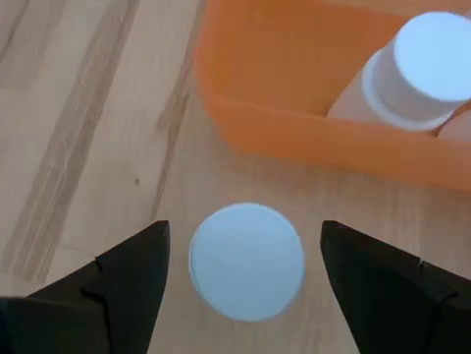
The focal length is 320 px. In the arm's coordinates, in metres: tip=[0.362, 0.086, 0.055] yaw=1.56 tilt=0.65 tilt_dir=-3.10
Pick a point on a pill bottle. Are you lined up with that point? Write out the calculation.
Pill bottle: at (247, 261)
Going straight down, the gripper lands at: (243, 232)
Error right in the picture ≈ 0.000 m
Error up in the picture ≈ -0.010 m
Picture right, in the arm's axes = (cos(yaw), sin(yaw)) = (cos(1.56), sin(1.56)) = (0.011, 1.000)
Picture up, in the arm's axes = (-sin(yaw), cos(yaw)) = (-1.000, 0.011)
Move = error right · picture right + error up · picture up = 0.000 · (0.011, 1.000) + (-0.010) · (-1.000, 0.011) = (0.010, 0.000) m
New position = tip + move = (0.362, 0.086) + (0.010, 0.000) = (0.372, 0.086) m
Distance to move = √(0.010² + 0.000²) = 0.010 m
Lined up (within 0.02 m)? 0.010 < 0.02, so yes
